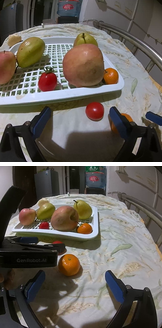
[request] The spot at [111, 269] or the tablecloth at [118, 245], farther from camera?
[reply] the tablecloth at [118, 245]
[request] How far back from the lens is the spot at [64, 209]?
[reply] approximately 16.4 cm
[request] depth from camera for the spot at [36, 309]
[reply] approximately 8.0 cm
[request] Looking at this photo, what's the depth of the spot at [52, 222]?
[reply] approximately 17.8 cm
